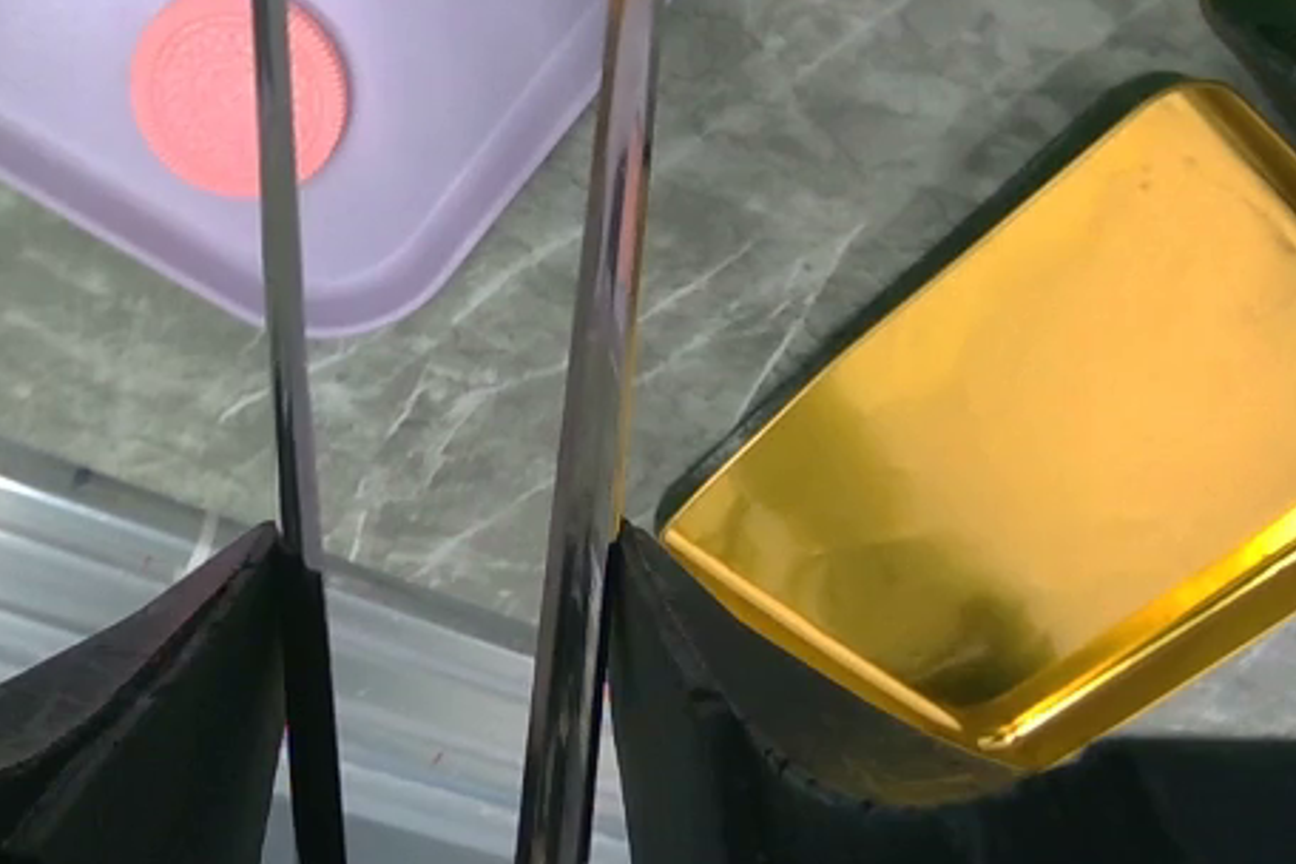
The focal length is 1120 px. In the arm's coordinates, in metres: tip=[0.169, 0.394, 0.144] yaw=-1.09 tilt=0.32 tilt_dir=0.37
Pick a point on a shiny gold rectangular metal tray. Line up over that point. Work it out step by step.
Shiny gold rectangular metal tray: pixel (1087, 461)
Going straight down, the gripper lands at: (452, 209)
Error right in the image ≈ 0.175 m
Error up in the image ≈ -0.082 m
Image right, in the arm's axes = (cos(yaw), sin(yaw)) = (cos(-1.09), sin(-1.09)) = (0.462, -0.887)
Image up, in the arm's axes = (-sin(yaw), cos(yaw)) = (0.887, 0.462)
Move = error right × image right + error up × image up = 0.175 × (0.462, -0.887) + (-0.082) × (0.887, 0.462) = (0.008, -0.193) m
Goal = tip + move = (0.169, 0.394) + (0.008, -0.193) = (0.177, 0.201) m
Distance to move = √(0.008² + (-0.193)²) = 0.193 m
Lined up already (within 0.02 m)? 0.193 ≥ 0.02, so no
